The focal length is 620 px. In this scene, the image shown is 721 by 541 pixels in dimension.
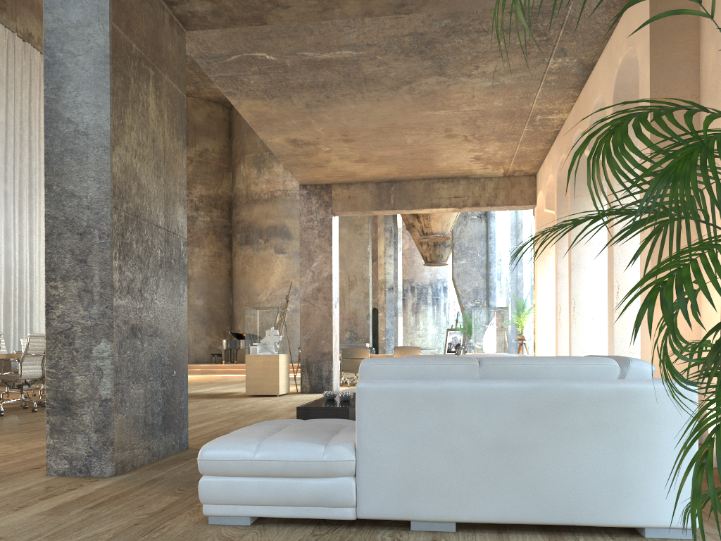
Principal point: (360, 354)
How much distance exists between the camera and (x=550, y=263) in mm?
10915

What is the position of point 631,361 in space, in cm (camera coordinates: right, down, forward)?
(114, 3, 260)

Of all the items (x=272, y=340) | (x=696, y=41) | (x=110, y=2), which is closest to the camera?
(x=110, y=2)

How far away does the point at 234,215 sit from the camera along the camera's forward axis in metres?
26.7

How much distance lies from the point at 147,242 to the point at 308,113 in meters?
4.59

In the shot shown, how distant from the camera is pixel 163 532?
257cm

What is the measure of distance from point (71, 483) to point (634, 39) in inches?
222

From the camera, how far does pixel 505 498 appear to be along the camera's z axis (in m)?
2.50

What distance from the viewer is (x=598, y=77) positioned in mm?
6619

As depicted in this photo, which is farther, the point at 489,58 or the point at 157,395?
the point at 489,58

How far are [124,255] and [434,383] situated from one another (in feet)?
7.68

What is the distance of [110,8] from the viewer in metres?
3.74

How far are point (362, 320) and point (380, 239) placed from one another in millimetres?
2464

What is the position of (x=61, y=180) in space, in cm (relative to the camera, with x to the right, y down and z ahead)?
(-182, -106, 378)

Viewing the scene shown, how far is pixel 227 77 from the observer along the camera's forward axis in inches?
274

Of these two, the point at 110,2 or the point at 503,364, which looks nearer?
the point at 503,364

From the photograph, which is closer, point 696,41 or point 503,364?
point 503,364

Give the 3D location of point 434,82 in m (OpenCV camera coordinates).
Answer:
(0.85, -3.13, 7.12)

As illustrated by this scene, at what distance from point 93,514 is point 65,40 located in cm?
286

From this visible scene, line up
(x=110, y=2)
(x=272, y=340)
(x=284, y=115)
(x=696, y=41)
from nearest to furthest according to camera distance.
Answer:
(x=110, y=2) < (x=696, y=41) < (x=284, y=115) < (x=272, y=340)

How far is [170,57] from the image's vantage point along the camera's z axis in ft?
14.9

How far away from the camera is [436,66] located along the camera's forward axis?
6.73m

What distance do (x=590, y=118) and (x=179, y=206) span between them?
484cm
